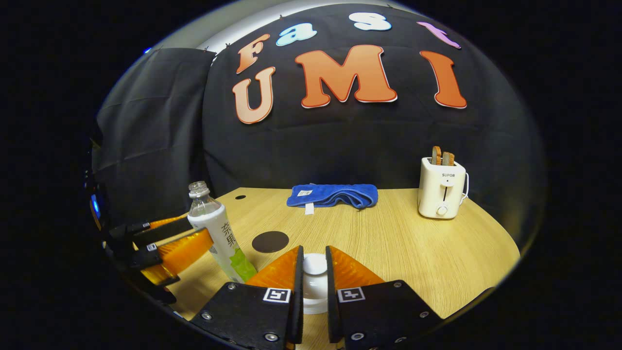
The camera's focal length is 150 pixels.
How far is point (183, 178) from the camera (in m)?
0.65
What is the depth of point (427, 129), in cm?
36.9
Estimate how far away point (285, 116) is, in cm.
56.0
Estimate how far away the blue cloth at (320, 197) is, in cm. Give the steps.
Real size ≈ 31.0 cm
Edge pixels: (287, 201), (377, 192)
Size in the image = sqrt((377 - 287)^2 + (201 - 192)^2) = 90 px
Distance = focal length * real size / size in the image = 150 * 31.0 / 90 = 51.7 cm
